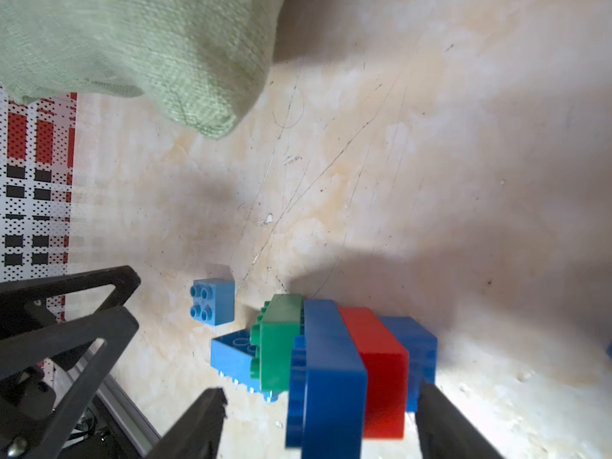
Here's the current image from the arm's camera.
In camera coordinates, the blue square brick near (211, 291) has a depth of 9.1 in.
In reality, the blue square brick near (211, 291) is 1.4 in wide.
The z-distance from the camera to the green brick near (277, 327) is 5.4 in.
